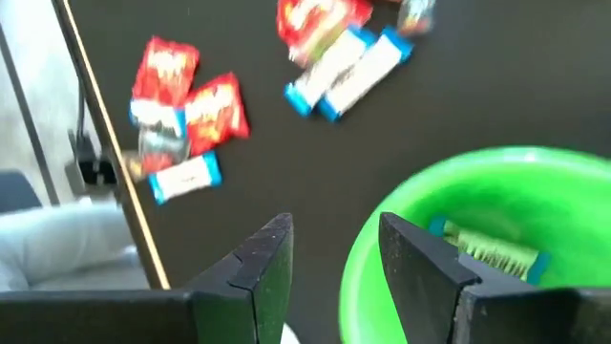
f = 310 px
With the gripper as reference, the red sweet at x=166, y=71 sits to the left.
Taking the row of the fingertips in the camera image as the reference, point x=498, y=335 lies below it.
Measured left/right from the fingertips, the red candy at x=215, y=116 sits 11.8 cm left.
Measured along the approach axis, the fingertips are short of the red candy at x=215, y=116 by 24.8 cm.
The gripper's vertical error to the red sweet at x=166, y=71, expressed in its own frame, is 4.0 cm up.
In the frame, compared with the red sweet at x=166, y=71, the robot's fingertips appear lower.
